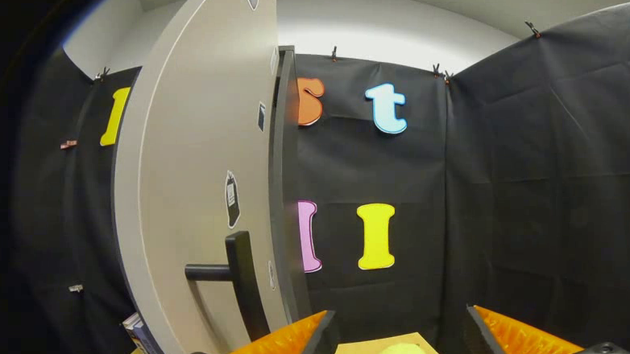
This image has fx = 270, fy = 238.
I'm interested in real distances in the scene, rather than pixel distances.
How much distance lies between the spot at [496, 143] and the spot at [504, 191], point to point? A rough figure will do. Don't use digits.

Twenty-one centimetres.

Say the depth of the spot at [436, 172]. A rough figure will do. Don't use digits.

One hundred three centimetres.

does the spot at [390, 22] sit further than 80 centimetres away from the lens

Yes.

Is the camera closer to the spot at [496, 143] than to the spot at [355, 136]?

Yes.

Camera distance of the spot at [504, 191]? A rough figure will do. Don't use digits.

Sixty-nine centimetres.

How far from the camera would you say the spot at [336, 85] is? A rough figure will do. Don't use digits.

One hundred four centimetres.

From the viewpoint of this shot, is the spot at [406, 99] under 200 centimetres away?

Yes.

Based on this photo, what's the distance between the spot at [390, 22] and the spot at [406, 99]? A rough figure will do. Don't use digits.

Seventy centimetres.

